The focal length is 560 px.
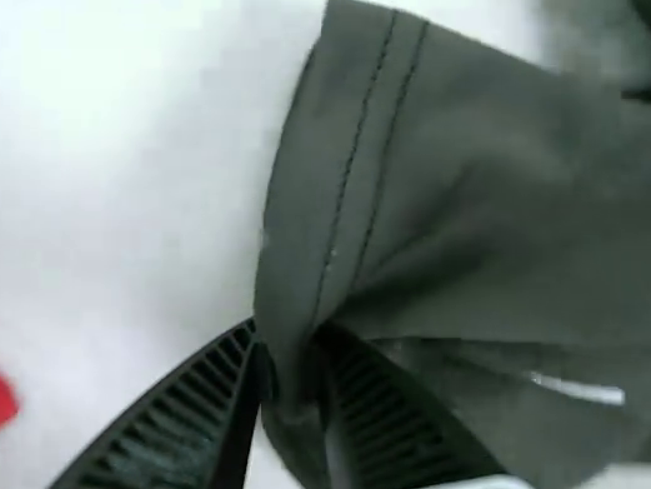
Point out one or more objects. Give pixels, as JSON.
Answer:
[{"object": "crumpled dark grey shirt", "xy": [484, 235]}]

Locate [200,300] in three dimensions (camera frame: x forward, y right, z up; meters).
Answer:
(0.171, -0.038, -0.017)

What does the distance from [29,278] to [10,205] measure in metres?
0.023

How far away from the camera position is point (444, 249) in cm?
14.4

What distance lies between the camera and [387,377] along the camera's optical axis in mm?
106

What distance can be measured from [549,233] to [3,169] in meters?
0.145

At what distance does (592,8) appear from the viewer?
13.7 cm

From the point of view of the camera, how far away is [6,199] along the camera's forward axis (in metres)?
0.157

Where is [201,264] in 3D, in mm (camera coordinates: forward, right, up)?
(165, -36, -6)

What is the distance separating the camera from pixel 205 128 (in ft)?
0.488

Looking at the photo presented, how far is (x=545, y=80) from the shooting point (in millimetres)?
131

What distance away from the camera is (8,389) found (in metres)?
0.179

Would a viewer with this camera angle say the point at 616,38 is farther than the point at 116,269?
No

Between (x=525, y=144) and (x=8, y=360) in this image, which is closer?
(x=525, y=144)

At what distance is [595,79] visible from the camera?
144 millimetres

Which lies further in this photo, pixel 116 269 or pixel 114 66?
pixel 116 269

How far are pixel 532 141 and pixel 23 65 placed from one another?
0.126m

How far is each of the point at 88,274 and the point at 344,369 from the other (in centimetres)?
9.4
